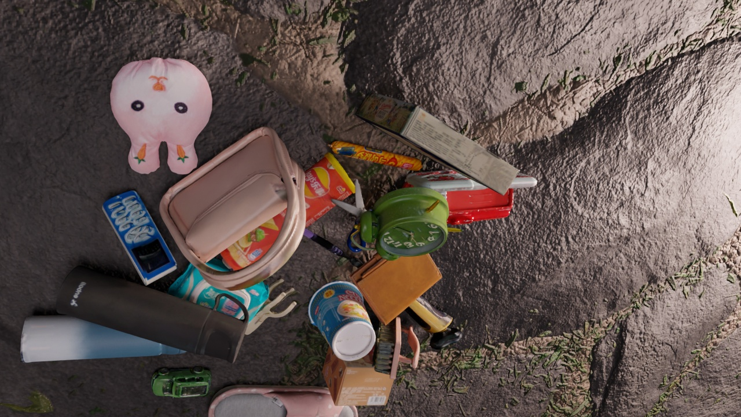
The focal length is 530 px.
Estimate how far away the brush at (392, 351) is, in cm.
88.5
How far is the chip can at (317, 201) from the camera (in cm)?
78.0
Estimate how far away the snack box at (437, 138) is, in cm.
74.9
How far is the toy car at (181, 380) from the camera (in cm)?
84.6
